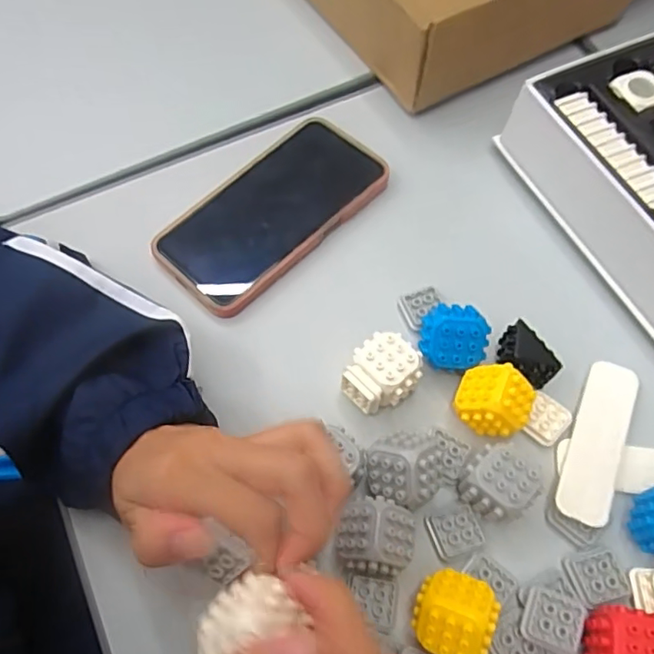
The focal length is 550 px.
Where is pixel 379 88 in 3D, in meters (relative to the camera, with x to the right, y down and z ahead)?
(0.039, -0.188, 0.479)

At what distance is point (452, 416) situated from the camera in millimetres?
346

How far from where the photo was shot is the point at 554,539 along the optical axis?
310mm

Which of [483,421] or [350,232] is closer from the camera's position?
[483,421]

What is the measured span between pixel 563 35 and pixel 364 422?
35.1 cm

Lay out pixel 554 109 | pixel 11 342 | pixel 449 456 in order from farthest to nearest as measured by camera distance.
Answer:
pixel 554 109
pixel 449 456
pixel 11 342

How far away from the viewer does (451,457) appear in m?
0.32

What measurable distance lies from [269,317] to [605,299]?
22.8 cm

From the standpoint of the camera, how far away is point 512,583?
289 millimetres

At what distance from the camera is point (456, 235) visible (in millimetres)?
422

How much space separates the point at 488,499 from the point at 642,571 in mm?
92

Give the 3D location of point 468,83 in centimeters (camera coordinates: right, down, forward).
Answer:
(10.6, -18.4, 46.7)

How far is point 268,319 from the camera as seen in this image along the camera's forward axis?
1.226 feet

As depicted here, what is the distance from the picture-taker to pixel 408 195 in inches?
16.88

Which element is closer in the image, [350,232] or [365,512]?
[365,512]

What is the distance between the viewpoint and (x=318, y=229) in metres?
0.39

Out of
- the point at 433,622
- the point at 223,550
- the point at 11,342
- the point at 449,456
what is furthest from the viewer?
the point at 449,456

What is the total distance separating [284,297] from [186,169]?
143 mm

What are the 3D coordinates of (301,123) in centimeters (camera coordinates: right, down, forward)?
(-2.2, -15.4, 45.0)

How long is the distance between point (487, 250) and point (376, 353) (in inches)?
5.68

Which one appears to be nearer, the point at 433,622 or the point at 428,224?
the point at 433,622

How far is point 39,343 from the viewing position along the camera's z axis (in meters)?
0.29

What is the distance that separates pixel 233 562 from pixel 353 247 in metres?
0.25
